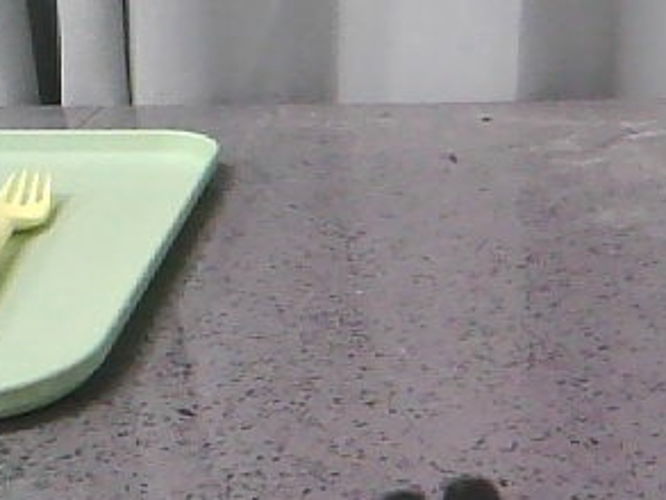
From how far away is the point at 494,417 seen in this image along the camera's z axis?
324 millimetres

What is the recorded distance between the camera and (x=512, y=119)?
623mm

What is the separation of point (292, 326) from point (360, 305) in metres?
0.028

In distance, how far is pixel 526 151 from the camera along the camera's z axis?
56.3 centimetres

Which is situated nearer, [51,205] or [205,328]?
[205,328]

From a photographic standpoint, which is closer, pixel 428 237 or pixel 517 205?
pixel 428 237

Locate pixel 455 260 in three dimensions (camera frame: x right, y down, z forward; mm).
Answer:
(48, 4, 434)

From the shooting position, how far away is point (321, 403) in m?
0.336

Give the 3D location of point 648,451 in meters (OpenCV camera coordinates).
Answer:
(0.087, 0.056, 0.303)

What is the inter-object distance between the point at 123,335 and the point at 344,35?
33.3 cm

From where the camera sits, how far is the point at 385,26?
2.179ft

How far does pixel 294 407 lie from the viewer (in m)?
0.334

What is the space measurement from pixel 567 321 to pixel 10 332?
0.616ft

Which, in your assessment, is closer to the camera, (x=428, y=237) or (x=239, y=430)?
(x=239, y=430)

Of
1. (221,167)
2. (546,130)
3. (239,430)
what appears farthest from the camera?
(546,130)

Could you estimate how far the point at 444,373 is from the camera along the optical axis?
349 millimetres

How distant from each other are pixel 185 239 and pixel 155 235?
0.012 meters

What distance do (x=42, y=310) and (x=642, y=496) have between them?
221 mm

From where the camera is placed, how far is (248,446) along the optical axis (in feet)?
1.036

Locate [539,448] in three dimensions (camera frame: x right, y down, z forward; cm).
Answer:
(5.8, 5.5, 30.7)

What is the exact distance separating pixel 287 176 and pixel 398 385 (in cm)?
21.6

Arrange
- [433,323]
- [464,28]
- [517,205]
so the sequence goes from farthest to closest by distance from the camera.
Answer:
[464,28]
[517,205]
[433,323]

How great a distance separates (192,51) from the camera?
0.671 metres
